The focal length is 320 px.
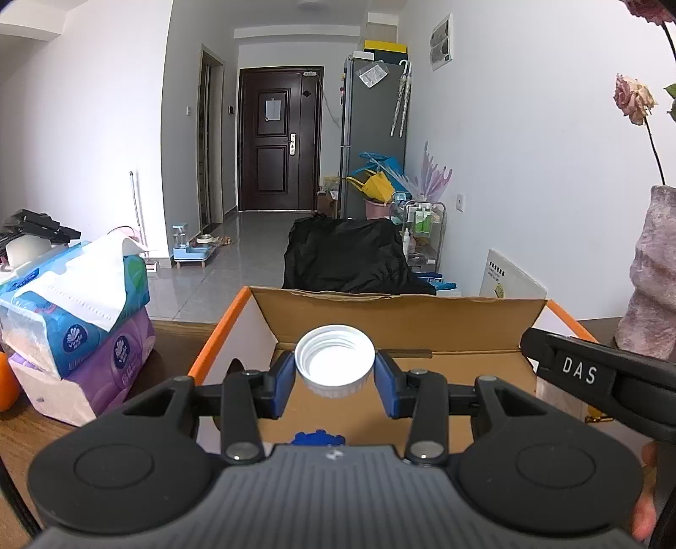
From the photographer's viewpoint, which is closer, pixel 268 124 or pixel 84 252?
pixel 84 252

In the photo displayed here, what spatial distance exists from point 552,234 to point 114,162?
291.6 centimetres

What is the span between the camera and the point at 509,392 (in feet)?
0.280

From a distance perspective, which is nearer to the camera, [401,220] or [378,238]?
[378,238]

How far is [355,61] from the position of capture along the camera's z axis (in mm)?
2272

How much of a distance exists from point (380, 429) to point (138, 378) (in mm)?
236

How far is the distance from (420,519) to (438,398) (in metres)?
0.049

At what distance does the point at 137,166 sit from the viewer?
2060 mm

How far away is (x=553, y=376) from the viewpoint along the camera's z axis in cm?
10.6

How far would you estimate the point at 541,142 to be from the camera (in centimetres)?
86.9

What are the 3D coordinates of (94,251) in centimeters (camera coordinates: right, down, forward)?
(-20.6, -2.5, 21.0)

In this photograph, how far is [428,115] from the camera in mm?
2000

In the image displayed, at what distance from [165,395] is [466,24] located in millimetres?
1994

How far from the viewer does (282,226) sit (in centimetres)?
369.3

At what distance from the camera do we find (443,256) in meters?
1.819

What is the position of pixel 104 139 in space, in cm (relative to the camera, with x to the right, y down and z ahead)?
(-193.6, -117.9, 191.3)

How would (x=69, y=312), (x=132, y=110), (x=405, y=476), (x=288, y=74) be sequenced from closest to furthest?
(x=405, y=476) < (x=69, y=312) < (x=132, y=110) < (x=288, y=74)

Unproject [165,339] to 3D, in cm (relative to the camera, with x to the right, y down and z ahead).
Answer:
(-19.9, 6.8, 32.6)

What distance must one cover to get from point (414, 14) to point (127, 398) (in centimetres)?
318.0

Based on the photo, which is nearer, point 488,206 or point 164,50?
point 488,206

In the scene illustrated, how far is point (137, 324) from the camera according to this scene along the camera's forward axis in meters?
0.267

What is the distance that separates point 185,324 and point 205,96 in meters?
3.608

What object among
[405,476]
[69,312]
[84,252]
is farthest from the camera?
[84,252]
